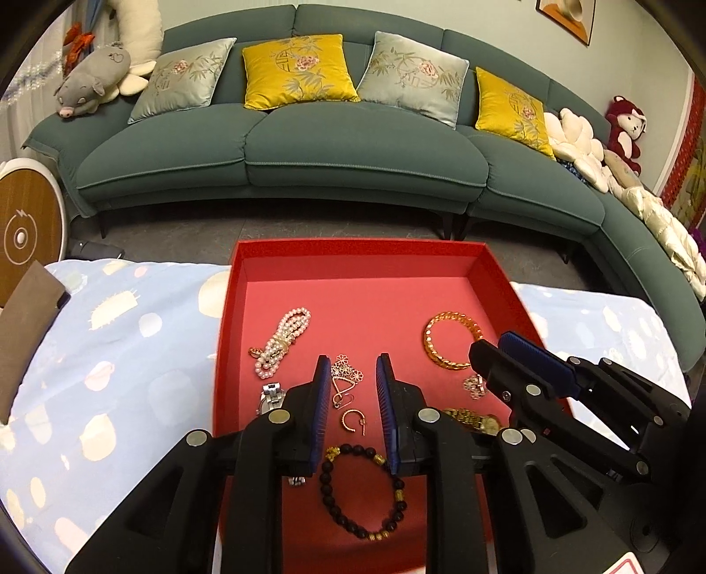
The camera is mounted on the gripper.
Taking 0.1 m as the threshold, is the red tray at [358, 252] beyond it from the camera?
Yep
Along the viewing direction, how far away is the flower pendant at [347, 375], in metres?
0.201 m
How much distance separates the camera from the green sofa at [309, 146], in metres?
0.623 m
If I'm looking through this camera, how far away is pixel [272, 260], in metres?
0.229 m
